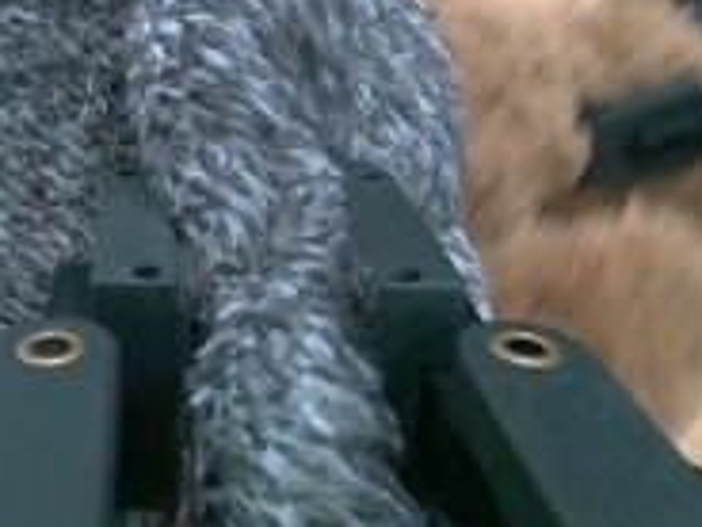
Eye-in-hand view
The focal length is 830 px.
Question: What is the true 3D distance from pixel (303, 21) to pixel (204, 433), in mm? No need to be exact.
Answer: 55

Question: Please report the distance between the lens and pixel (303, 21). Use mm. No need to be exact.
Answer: 107

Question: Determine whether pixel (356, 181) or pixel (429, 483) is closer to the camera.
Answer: pixel (429, 483)

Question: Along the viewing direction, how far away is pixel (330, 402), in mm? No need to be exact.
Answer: 85

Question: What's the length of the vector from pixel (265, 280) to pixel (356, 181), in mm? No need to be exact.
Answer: 21

